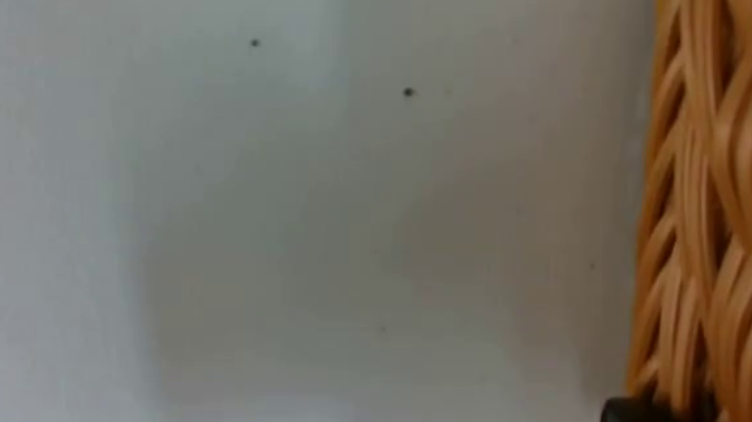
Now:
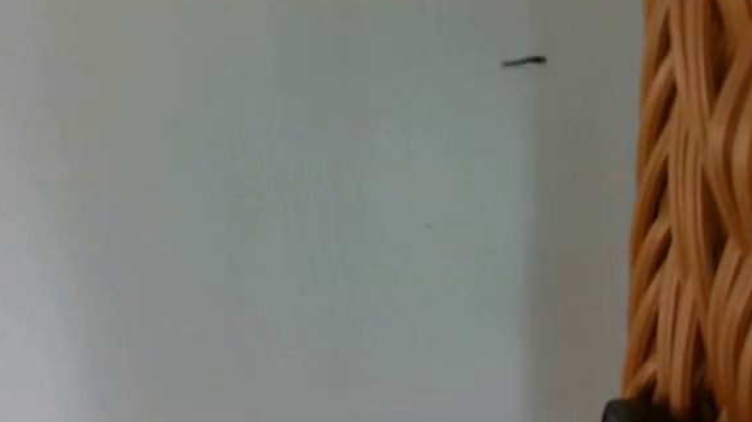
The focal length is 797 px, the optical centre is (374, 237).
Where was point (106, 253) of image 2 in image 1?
out of view
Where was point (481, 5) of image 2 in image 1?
out of view
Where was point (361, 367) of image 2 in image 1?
out of view
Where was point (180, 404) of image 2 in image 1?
out of view
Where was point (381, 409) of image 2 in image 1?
out of view
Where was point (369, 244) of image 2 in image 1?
out of view
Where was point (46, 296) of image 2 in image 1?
out of view
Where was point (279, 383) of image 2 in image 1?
out of view
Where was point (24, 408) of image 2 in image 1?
out of view
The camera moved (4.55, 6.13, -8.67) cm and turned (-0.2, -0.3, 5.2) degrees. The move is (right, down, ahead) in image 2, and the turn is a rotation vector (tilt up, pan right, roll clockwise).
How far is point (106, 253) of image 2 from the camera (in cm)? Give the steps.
In image 1: out of view, so can't triangulate
Depth by eye ≈ 21.5 cm
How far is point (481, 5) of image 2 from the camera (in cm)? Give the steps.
In image 1: out of view, so can't triangulate
Depth by eye ≈ 22.8 cm
